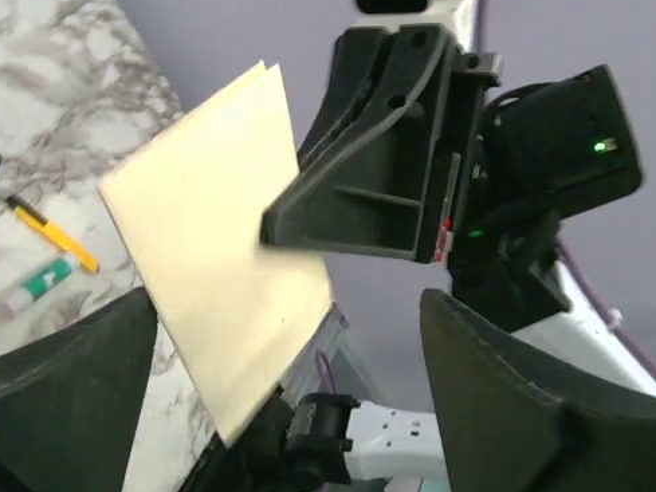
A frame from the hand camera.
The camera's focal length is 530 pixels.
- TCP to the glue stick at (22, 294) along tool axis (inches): 6.5
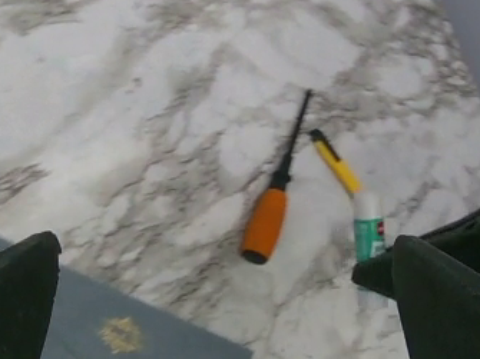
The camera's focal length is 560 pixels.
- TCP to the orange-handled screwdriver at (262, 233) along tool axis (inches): 6.9
